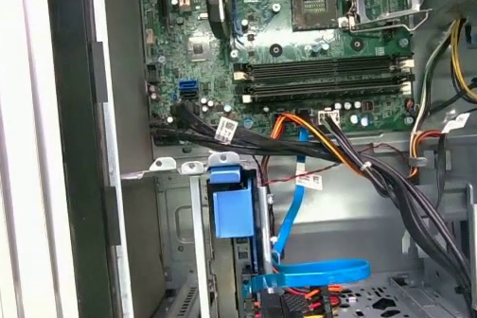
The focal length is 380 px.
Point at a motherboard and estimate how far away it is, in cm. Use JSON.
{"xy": [264, 26], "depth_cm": 34.6}
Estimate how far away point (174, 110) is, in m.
0.311
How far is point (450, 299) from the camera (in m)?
0.311
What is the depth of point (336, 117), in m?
0.326
